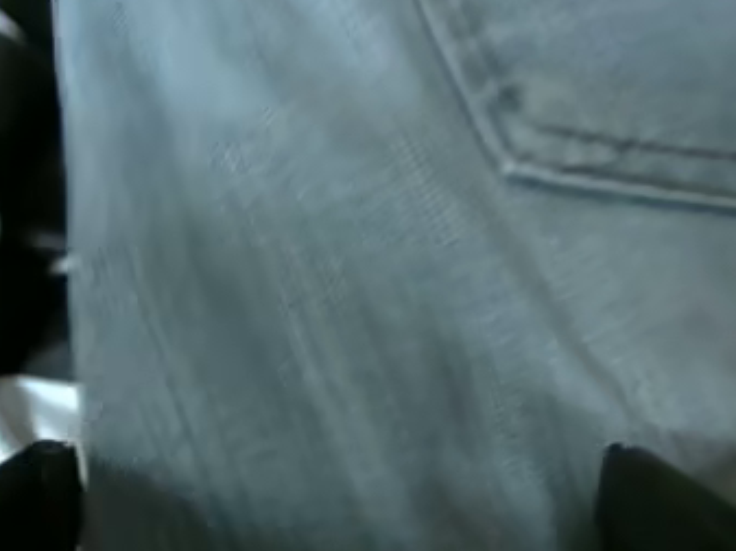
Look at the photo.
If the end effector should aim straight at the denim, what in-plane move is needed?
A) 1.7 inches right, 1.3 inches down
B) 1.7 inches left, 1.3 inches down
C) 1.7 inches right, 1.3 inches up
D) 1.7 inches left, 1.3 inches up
C)
